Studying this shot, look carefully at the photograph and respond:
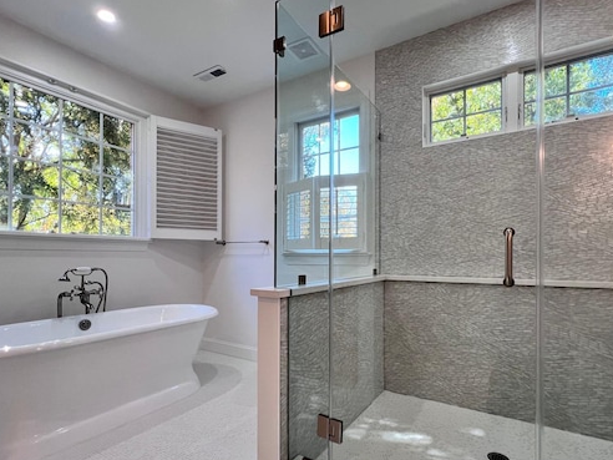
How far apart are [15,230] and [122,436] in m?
1.69

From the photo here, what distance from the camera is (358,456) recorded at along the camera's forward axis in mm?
1438

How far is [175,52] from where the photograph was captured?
275cm

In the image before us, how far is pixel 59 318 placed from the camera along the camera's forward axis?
2.37 m

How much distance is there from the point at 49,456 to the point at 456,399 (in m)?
2.37

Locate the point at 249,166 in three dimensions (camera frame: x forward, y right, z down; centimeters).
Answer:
(332, -56, -63)

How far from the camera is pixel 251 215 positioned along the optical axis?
10.8ft

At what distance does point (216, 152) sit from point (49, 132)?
1.31 m

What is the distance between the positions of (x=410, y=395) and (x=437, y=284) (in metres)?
0.83

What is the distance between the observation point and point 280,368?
131 centimetres

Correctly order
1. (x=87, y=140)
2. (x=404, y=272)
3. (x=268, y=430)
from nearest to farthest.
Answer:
(x=268, y=430)
(x=404, y=272)
(x=87, y=140)

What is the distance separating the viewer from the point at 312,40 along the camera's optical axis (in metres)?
1.86

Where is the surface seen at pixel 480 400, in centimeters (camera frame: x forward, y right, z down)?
(191, 115, 113)

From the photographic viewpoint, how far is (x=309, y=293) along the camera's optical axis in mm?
1491

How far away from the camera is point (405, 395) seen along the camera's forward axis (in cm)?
215

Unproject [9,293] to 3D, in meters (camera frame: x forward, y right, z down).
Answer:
(2.34, -2.05, 0.46)

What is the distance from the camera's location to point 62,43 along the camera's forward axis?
271cm

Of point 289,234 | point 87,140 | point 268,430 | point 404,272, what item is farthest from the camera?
point 87,140

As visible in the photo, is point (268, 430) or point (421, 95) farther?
point (421, 95)

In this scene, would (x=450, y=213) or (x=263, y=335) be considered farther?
(x=450, y=213)

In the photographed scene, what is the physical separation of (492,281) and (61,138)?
11.3 feet

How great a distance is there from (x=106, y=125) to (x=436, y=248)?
9.91 ft

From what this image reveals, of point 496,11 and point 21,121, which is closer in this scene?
point 496,11
